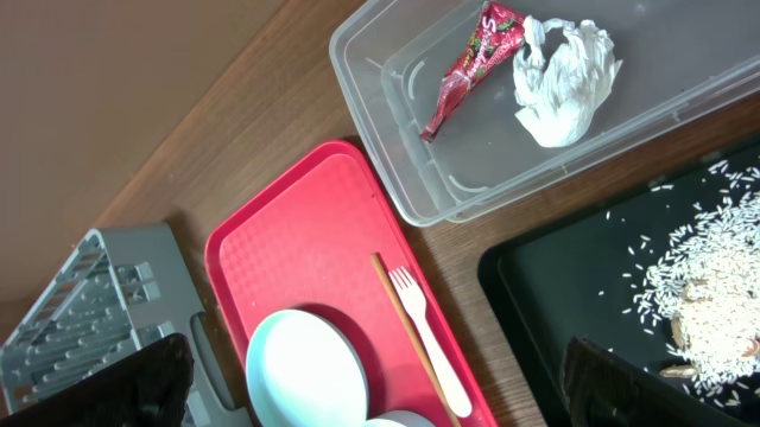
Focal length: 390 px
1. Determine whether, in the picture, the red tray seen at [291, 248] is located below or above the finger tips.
Above.
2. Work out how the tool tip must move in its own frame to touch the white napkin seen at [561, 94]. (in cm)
Right 14.2 cm / up 3.1 cm / forward 23.9 cm.
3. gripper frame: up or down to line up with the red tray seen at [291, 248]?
Down.
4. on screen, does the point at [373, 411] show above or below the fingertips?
Below.
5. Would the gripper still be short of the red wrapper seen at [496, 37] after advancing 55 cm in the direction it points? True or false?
False.
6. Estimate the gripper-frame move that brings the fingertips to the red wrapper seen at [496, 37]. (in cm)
Right 10.5 cm / up 7.1 cm / forward 30.4 cm.
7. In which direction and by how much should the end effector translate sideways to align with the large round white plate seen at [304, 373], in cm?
Left 9.1 cm.
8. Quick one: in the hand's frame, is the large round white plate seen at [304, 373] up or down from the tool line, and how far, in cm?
Down 30.9 cm.
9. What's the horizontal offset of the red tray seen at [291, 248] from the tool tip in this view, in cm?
Left 10.9 cm.
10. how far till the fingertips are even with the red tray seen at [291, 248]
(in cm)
35.1 cm.
